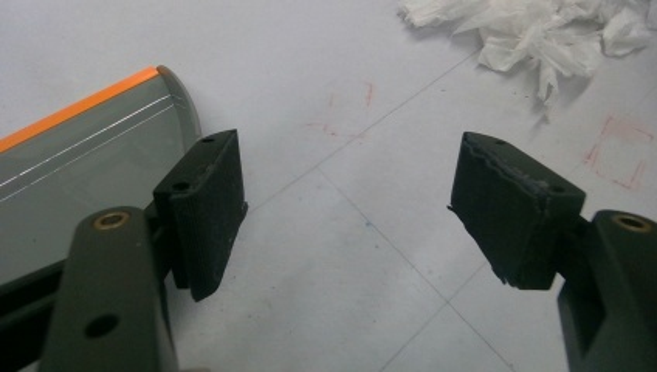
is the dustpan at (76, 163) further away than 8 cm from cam yep
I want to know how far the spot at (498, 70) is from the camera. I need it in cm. roughly 21.3 cm
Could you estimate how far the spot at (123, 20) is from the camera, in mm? roughly 240 mm
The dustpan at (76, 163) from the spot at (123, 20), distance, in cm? roughly 12.2 cm
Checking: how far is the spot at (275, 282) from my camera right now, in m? roughly 0.152 m
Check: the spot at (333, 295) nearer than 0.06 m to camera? nope
